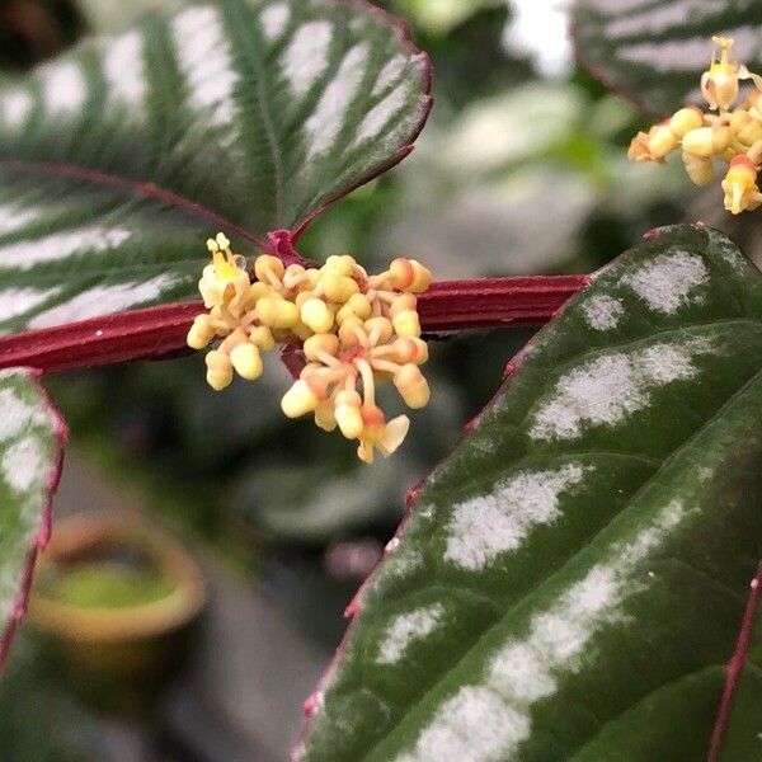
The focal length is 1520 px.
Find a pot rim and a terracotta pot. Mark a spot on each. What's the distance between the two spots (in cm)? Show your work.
Pot rim: pixel (130, 615), depth ≈ 106.4 cm
Terracotta pot: pixel (128, 631), depth ≈ 104.5 cm
Offset in the image plane ≈ 0.9 cm
Depth offset = 106.4 − 104.5 = 1.9 cm
Distance = √(offset in the image plane² + depth offset²) = √(0.9² + 1.9²) = 2.1 cm
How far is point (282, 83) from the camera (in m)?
0.382
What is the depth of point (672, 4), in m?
0.398
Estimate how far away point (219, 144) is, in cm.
38.4
